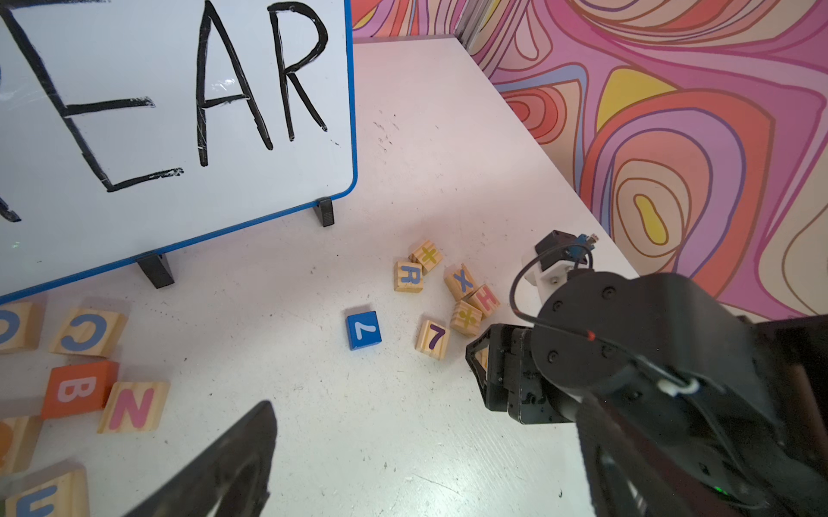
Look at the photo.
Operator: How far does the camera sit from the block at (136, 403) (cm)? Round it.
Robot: around 21 centimetres
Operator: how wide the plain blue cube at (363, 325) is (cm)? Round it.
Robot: around 3 centimetres
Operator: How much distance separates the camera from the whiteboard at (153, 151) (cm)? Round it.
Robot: around 21 centimetres
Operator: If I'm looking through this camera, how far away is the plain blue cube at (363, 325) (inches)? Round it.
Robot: around 11 inches
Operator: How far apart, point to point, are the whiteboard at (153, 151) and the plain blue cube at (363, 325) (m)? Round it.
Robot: around 0.21 metres
